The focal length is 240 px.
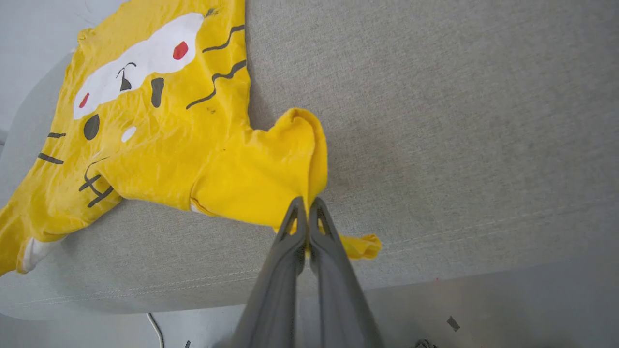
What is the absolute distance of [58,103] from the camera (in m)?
0.334

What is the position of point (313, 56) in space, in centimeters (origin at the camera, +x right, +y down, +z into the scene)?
(0.3, -8.9, 17.9)

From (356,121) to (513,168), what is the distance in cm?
9.4

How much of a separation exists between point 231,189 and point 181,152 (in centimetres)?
6.7

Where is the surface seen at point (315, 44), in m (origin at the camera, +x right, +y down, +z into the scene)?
(0.005, -0.099, 0.180)

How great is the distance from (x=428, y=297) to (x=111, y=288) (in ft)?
2.143

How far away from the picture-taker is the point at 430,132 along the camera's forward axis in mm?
145

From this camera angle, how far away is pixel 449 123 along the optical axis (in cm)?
14.2

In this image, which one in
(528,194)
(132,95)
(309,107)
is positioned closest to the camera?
(528,194)

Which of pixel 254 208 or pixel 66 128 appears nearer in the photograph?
pixel 254 208

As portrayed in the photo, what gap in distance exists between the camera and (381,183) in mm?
152

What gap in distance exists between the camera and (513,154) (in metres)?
0.130

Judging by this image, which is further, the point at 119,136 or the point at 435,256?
the point at 119,136

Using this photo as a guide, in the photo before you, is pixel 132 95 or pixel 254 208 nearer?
pixel 254 208

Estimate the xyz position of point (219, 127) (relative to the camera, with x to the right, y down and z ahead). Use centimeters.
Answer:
(-6.9, -3.5, 18.4)

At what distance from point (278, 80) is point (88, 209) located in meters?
0.222

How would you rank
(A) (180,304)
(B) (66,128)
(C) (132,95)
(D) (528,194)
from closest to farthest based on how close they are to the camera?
(D) (528,194) → (A) (180,304) → (C) (132,95) → (B) (66,128)

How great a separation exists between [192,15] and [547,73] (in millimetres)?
300

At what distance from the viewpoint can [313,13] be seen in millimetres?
186

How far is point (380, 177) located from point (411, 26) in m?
0.104

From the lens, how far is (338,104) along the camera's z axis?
167mm

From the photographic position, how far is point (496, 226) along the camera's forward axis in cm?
13.3

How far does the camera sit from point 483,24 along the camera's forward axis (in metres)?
0.142
